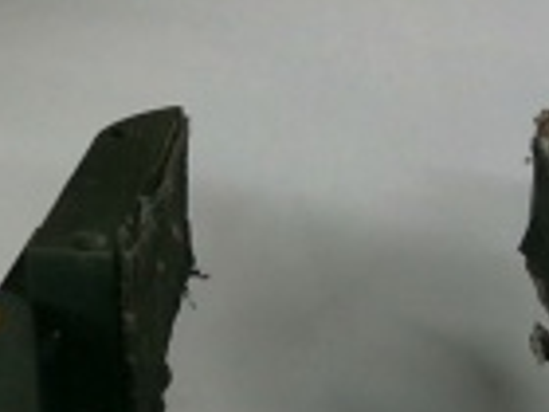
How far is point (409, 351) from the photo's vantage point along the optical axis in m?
0.122

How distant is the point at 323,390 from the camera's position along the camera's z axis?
0.395 ft

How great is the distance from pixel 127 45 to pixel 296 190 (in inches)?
1.84

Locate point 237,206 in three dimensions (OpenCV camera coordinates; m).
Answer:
(-0.006, 0.000, 0.138)

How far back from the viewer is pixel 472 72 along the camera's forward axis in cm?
14.7

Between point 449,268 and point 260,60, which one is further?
point 260,60

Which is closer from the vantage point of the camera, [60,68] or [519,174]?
[519,174]

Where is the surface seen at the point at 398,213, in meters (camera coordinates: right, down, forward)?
(0.019, 0.001, 0.134)

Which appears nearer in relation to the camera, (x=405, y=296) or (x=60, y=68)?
(x=405, y=296)

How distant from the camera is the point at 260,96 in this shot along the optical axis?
0.149m

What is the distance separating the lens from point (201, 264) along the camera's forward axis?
133 mm

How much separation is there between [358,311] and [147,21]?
7.2 cm

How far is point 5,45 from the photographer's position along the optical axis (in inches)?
6.39

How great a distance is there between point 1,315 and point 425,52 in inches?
3.97

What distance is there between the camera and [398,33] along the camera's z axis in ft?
0.504

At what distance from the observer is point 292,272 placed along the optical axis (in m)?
0.130

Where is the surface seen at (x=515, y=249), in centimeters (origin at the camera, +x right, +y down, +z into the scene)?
(3.6, 0.6, 12.9)

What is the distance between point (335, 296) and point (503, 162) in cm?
3.5

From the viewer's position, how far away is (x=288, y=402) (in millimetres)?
120

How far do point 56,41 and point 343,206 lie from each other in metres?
0.066

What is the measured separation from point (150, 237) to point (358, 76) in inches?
3.03
